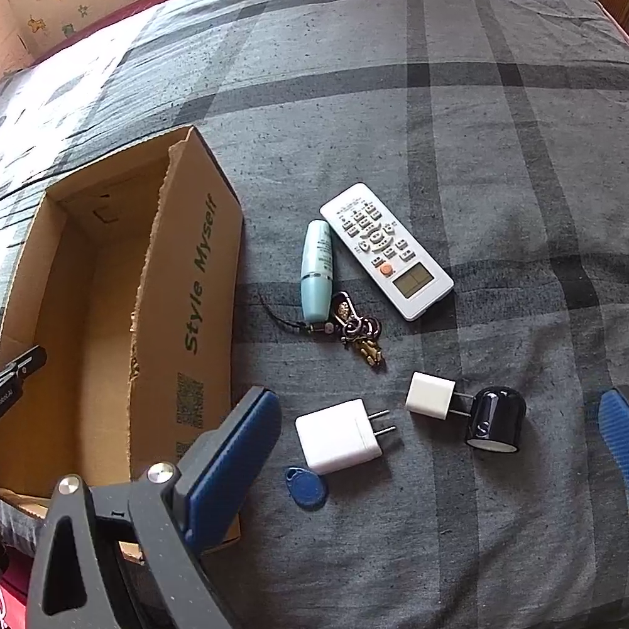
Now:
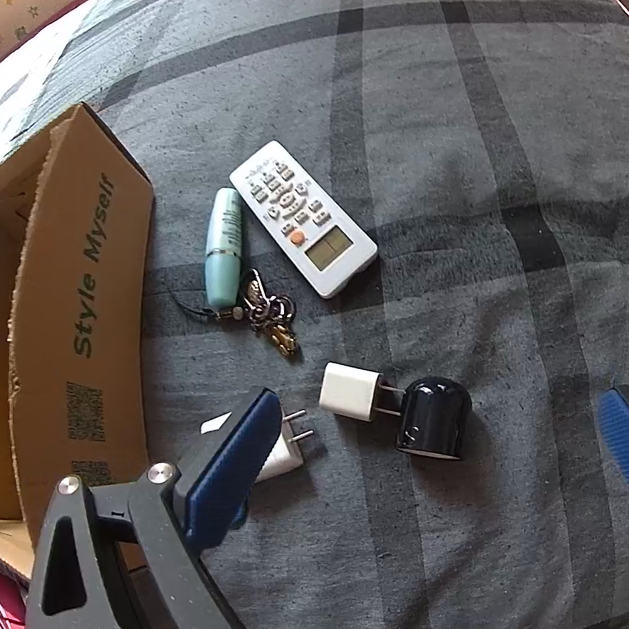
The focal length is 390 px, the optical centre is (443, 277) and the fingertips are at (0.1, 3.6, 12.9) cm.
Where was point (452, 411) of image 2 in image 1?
[513, 413]
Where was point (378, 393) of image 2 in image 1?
[453, 397]
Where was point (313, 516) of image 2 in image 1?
[388, 499]
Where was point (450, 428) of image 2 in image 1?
[511, 426]
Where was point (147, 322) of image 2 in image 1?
[238, 329]
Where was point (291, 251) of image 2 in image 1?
[380, 280]
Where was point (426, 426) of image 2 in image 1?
[490, 425]
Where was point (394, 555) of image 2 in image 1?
[454, 532]
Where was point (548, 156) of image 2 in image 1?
[588, 214]
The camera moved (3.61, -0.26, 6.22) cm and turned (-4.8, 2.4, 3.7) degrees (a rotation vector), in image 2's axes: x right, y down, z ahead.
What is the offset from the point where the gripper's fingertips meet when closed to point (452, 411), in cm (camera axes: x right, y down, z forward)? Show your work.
Match in image 1: (513, 413)
Lens distortion: too large to triangulate
Depth ≈ 18.7 cm
Right of the camera ≈ 0.4 cm
Down from the camera ≈ 6.7 cm
Offset = (right, down, depth) − fingertips = (0.4, 6.7, 18.7) − (0.1, 3.6, 12.9) = (0.3, 3.1, 5.8) cm
If I closed now, would that point be between the fingertips? no
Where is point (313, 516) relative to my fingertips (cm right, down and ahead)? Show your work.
Match in image 1: (388, 499)
Lens distortion: too large to triangulate
Depth ≈ 18.3 cm
Right of the camera ≈ -7.4 cm
Down from the camera ≈ 13.7 cm
Offset = (right, down, depth) − fingertips = (-7.4, 13.7, 18.3) − (0.1, 3.6, 12.9) = (-7.5, 10.1, 5.4) cm
If I closed now, would that point be between the fingertips? no
